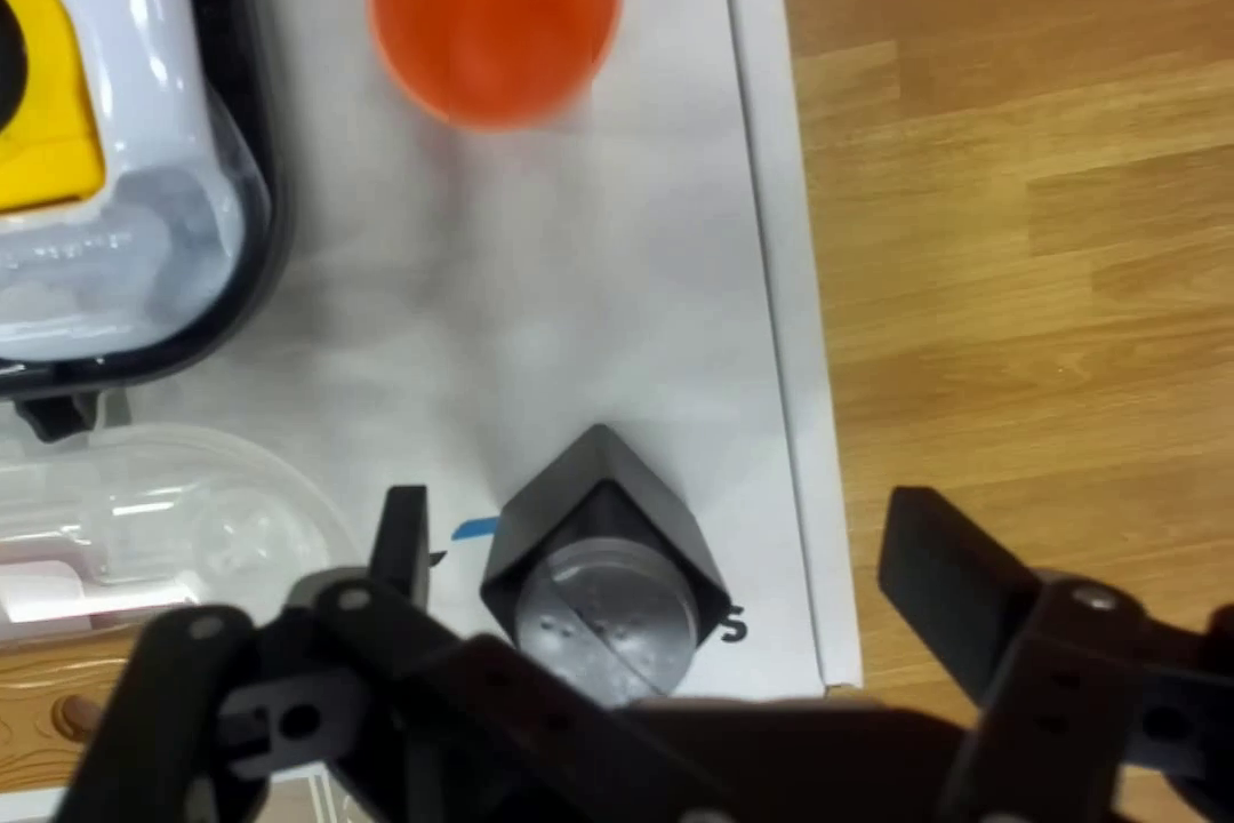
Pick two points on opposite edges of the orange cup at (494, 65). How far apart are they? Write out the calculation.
Real size ≈ 3.5 cm
Opposite edges: (386, 65), (600, 65)
Apparent size = 600 - 386 = 214 px
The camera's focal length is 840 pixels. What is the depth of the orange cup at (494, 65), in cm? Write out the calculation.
Distance from the camera = focal length × real size / apparent size = 840 × 3.5 / 214 = 13.7 cm
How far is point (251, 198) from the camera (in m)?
0.154
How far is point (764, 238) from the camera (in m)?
0.192
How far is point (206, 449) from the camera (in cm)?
20.1
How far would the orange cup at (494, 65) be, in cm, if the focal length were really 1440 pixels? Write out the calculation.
Distance from the camera = focal length × real size / apparent size = 1440 × 3.5 / 214 = 23.6 cm
